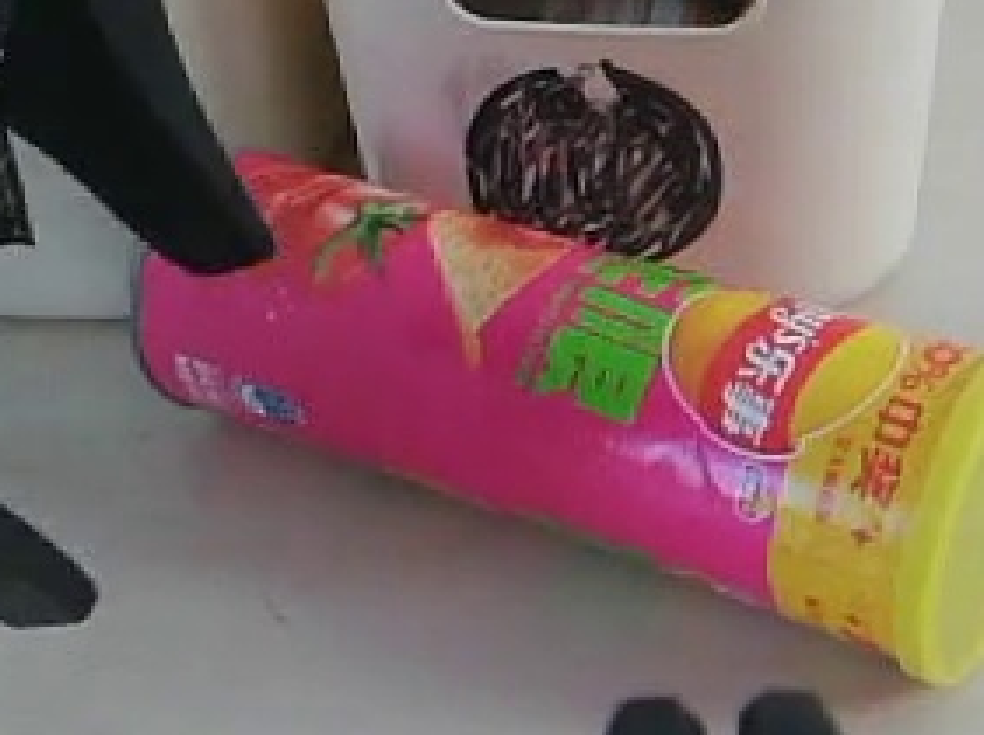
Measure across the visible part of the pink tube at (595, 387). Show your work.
True span: about 6.2 cm
Edge pixels: (546, 518), (644, 259)
Span in the image = sqrt((644 - 546)^2 + (518 - 259)^2) = 277 px
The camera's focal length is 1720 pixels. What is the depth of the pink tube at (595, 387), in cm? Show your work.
Distance from the camera = focal length * true span / span in the image = 1720 * 6.2 / 277 = 38.5 cm
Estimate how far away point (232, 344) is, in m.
0.41
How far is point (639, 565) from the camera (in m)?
0.40
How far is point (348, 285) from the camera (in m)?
0.40
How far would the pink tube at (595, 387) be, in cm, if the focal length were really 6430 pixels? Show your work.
Distance from the camera = focal length * true span / span in the image = 6430 * 6.2 / 277 = 143.9 cm
